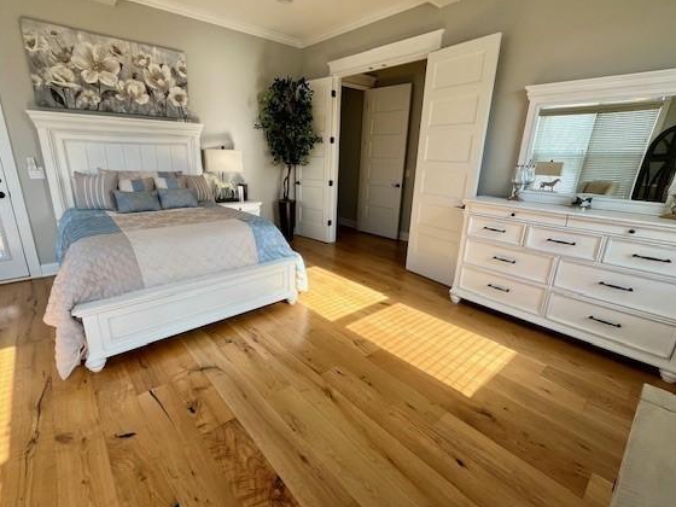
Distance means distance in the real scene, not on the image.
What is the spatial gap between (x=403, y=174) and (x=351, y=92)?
1.84 meters

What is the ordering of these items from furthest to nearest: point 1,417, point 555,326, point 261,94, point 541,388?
point 261,94 > point 555,326 > point 541,388 > point 1,417

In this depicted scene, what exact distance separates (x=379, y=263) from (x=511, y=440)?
8.46 ft

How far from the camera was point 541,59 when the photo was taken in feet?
8.61

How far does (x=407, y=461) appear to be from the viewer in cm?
146

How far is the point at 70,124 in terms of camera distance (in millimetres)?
2997

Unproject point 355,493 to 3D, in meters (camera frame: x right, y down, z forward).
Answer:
(0.06, 0.95, 1.31)

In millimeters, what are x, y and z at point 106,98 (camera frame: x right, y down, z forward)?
(-2404, -1610, 3201)

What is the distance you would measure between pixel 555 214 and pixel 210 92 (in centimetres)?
391

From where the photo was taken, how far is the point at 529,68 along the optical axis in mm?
2692

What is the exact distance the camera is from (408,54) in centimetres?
339

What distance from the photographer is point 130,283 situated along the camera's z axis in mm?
1930

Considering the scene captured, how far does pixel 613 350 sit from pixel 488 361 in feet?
2.74

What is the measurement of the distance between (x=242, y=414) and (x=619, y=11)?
3499mm

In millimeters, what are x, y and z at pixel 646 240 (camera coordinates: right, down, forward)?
(1860, -80, 2058)

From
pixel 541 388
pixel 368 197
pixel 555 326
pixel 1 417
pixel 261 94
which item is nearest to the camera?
pixel 1 417

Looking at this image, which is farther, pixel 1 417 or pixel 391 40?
pixel 391 40

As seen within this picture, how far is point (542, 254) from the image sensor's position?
248 cm

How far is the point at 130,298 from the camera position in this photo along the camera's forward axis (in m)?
1.91

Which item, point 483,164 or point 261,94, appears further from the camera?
point 261,94

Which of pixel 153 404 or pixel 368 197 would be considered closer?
pixel 153 404

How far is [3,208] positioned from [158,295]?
2261mm

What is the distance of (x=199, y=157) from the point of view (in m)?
3.89
